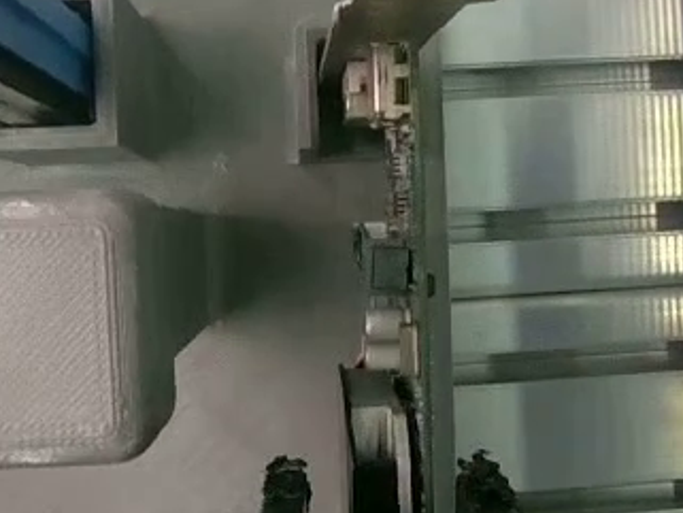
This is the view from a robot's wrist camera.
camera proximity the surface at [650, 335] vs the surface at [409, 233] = The surface at [409, 233]
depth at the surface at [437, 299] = 23 cm
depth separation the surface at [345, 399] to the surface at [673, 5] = 7 cm
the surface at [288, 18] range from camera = 22 cm
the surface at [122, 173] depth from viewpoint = 22 cm
